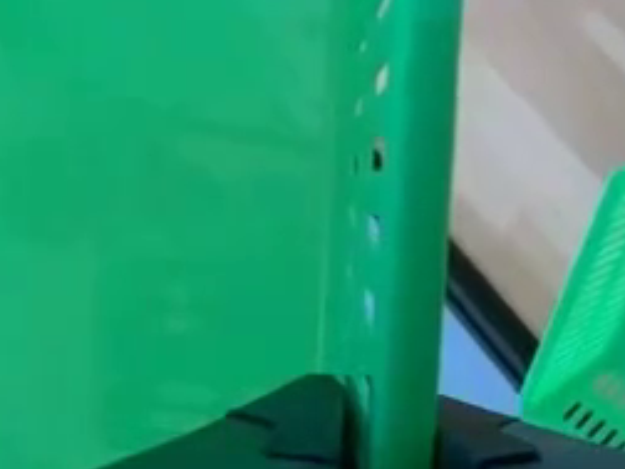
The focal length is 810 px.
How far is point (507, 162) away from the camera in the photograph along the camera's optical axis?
451mm

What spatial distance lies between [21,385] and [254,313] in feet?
0.179

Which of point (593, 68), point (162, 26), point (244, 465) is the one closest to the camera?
point (244, 465)

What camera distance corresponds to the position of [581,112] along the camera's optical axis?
40.2 cm

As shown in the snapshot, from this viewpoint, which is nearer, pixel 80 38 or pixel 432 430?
pixel 432 430

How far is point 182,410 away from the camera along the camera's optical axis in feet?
0.555

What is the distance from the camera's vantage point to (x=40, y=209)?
169 mm

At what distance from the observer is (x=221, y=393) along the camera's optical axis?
0.169m

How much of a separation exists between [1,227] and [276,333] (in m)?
0.064

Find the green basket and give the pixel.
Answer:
(395, 316)

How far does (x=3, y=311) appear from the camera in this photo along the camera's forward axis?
0.171 meters

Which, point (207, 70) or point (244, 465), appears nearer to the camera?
point (244, 465)

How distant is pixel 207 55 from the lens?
16.4 centimetres

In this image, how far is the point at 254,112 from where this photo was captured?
164 mm

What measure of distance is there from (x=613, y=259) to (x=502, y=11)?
5.29 inches

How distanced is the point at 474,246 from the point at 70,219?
0.360 m

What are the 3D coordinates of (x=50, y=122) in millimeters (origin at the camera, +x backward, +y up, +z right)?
(-167, 23, -55)

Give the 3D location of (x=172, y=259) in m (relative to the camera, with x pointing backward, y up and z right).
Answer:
(-0.168, -0.005, -0.030)
